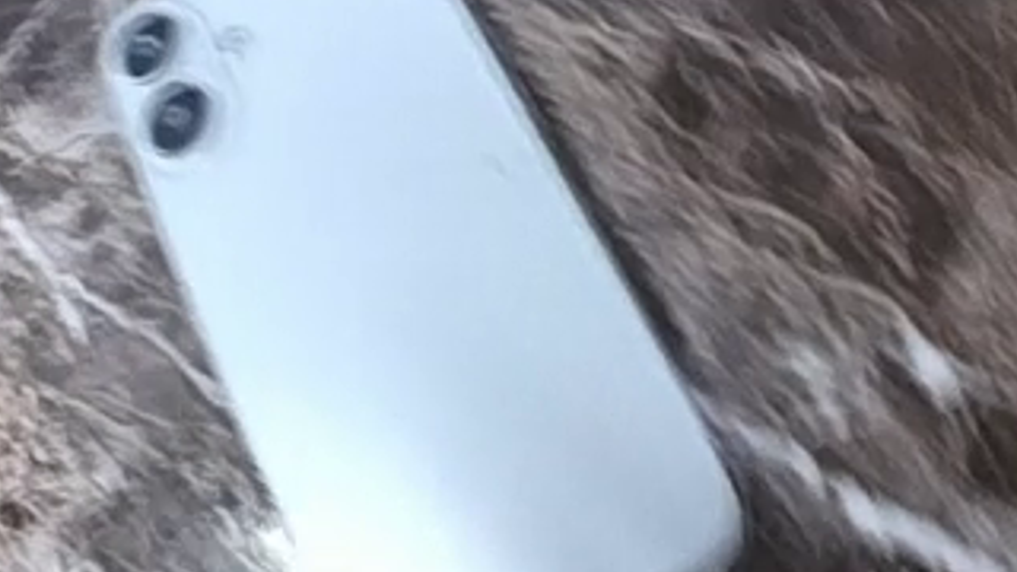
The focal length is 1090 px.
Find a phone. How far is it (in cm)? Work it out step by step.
Position in the image: (459, 398)
Endpoints: (220, 376), (576, 198)
Apparent size = sqrt((576 - 220)**2 + (376 - 198)**2) = 398 px
Actual size ~ 7.0 cm
Distance from the camera = focal length * actual size / apparent size = 1090 * 7.0 / 398 = 19.2 cm
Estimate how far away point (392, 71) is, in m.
0.19
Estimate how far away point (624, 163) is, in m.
0.18
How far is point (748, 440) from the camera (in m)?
0.17
